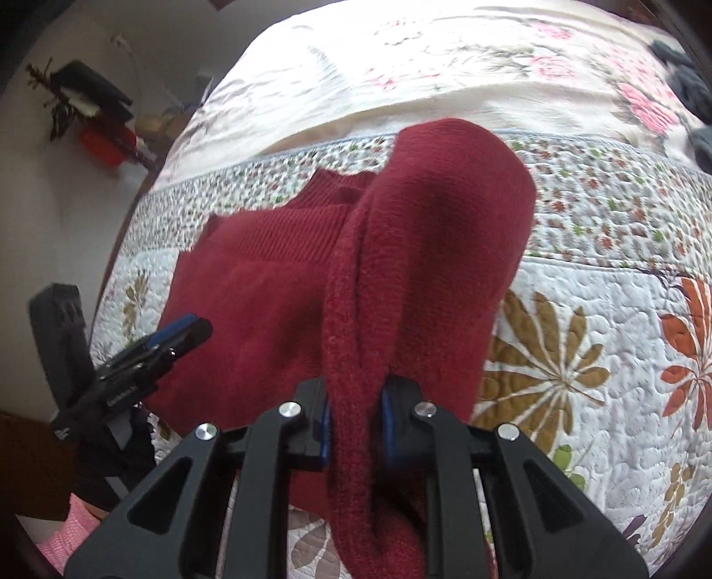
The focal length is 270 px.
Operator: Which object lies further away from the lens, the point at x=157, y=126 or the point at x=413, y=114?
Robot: the point at x=157, y=126
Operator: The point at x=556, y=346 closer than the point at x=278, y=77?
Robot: yes
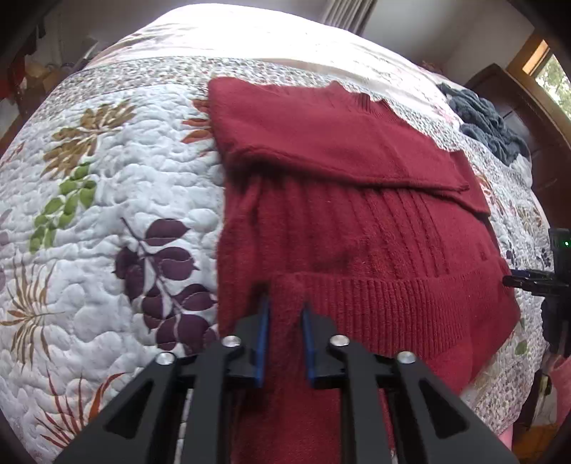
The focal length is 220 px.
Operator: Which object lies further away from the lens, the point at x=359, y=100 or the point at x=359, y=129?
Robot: the point at x=359, y=100
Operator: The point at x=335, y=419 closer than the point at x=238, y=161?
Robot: yes
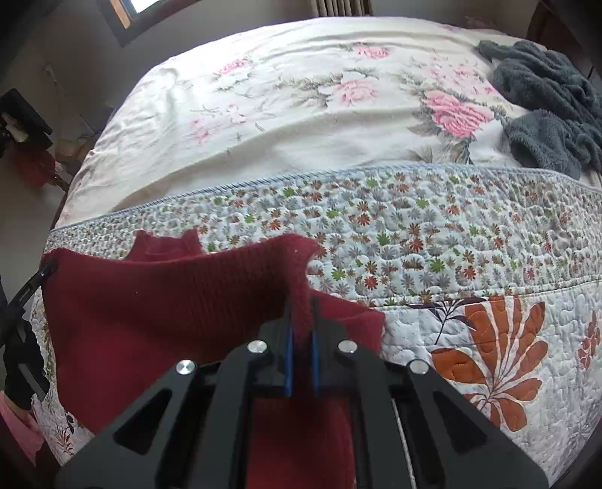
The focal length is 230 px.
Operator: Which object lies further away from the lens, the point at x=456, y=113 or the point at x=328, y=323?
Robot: the point at x=456, y=113
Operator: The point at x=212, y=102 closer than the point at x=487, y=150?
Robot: no
